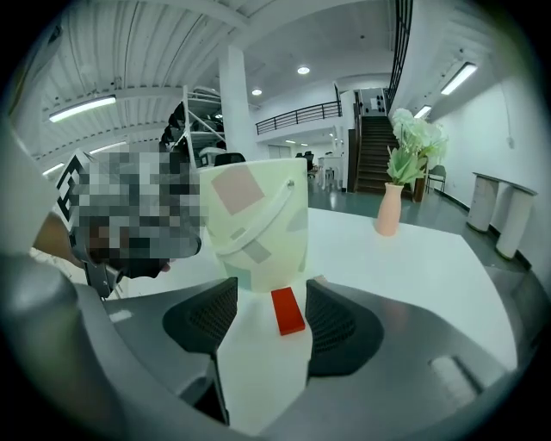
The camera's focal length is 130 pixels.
Operator: whats closer to the camera the spot at column 314, row 139 or the spot at column 306, row 212
Robot: The spot at column 306, row 212.
Operator: Which one is closer up, the spot at column 262, row 206 or the spot at column 323, row 147?
Robot: The spot at column 262, row 206.
Operator: which is nearer, the spot at column 349, row 204 or the spot at column 263, row 210
Robot: The spot at column 263, row 210.
Operator: What's the spatial distance between the spot at column 306, row 212 and the spot at column 332, row 245?
Robot: 14.4 cm.
Operator: Let me know the depth of the spot at column 332, row 245.
Robot: 27.2 cm.
Operator: Compute the norm of the vector from the spot at column 262, row 206 to the spot at column 314, row 139.
Robot: 616.5 cm.
Operator: What's the distance between the spot at column 349, row 204 and the spot at column 263, row 210?
Robot: 217.0 cm.
